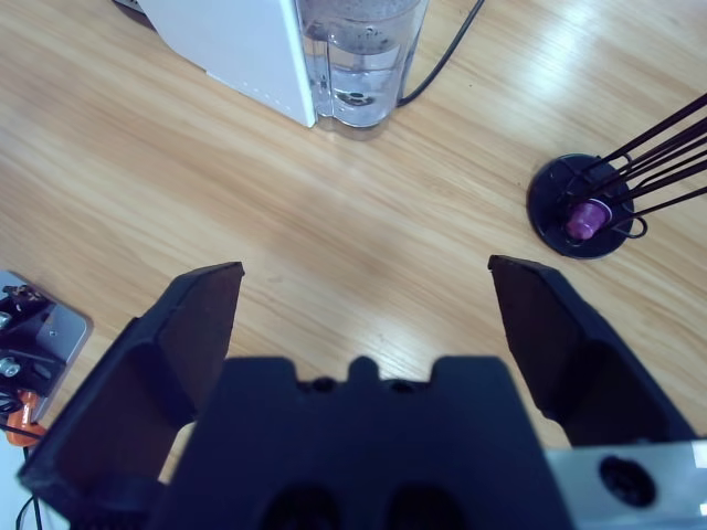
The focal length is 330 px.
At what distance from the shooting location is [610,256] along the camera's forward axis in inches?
13.30

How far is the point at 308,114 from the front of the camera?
0.313 meters

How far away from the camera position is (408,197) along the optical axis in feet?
1.103

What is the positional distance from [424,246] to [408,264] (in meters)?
0.025

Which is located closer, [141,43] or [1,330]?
[1,330]

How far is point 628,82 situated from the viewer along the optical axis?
35.9 centimetres

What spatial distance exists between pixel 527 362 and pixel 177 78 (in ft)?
1.361

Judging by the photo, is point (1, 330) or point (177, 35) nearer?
point (1, 330)

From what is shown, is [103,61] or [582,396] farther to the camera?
[103,61]

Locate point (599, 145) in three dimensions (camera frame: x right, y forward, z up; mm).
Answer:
(255, 350, 146)

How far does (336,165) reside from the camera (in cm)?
33.6

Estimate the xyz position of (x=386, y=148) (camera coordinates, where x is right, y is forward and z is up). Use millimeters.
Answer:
(24, 341, 137)

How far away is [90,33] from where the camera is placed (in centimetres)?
34.0

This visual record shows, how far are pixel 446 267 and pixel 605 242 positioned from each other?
0.164 m

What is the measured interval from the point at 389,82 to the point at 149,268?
0.278 metres

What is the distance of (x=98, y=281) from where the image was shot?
31.4 cm

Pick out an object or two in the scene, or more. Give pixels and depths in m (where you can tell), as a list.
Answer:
- clear water tank (360,55)
- single purple capsule (584,215): 0.297 m

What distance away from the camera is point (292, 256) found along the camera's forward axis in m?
0.324
